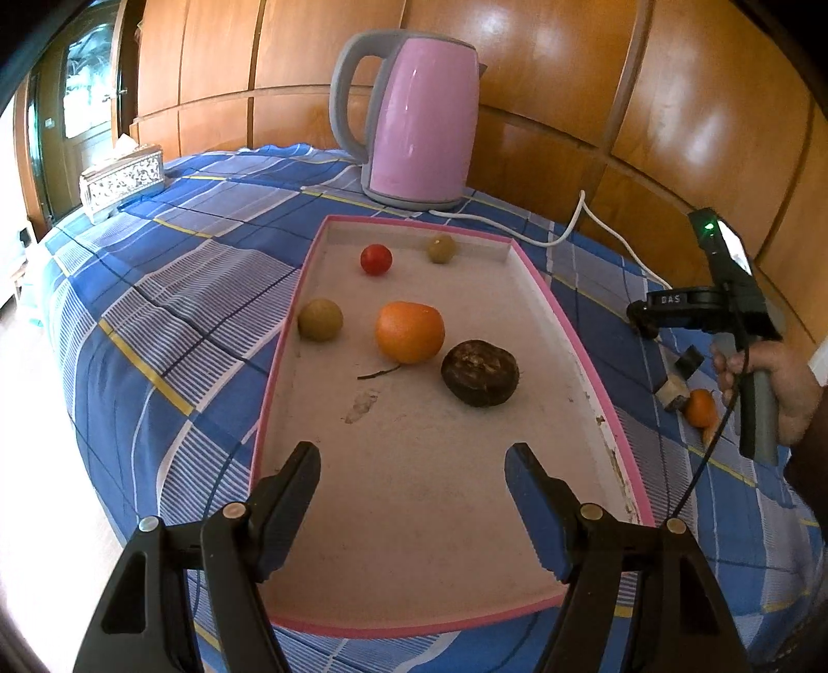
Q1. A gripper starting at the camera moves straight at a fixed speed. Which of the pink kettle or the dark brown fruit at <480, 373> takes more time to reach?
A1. The pink kettle.

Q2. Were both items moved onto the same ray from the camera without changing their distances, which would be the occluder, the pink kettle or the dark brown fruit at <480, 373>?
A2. The dark brown fruit.

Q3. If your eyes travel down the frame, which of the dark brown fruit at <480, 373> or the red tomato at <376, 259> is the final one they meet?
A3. The dark brown fruit.

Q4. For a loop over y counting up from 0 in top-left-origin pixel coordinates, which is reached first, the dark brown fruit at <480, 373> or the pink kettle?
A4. The pink kettle.

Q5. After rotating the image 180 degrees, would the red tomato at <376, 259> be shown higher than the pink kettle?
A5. Yes.

